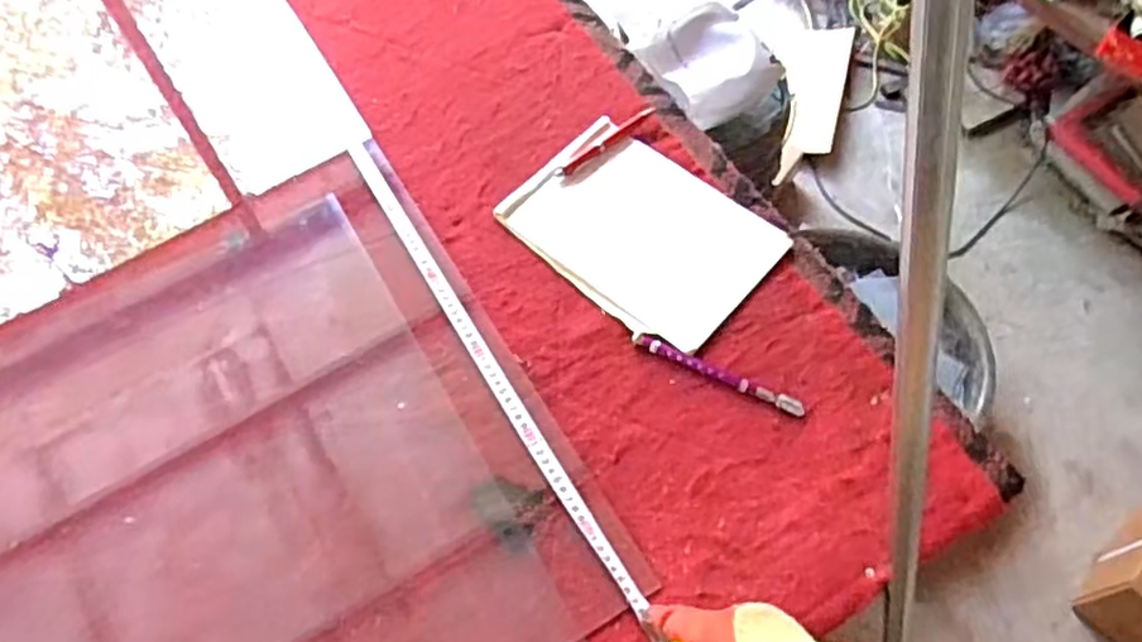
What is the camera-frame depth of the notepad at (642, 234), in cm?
82.4
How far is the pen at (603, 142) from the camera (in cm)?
87.6
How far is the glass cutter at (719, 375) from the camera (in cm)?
73.8
